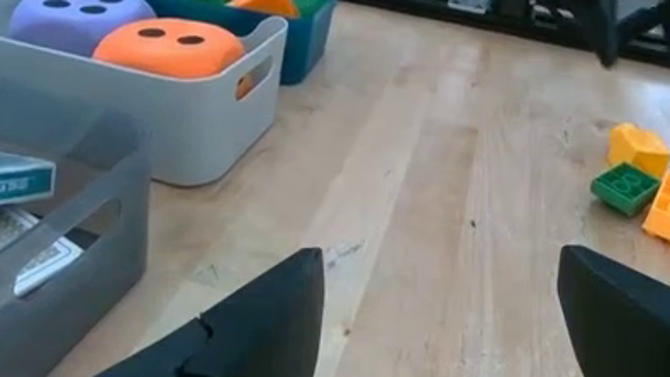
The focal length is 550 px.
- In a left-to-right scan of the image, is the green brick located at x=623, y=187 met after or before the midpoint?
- after
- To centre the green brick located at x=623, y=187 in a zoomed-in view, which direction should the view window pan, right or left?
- right
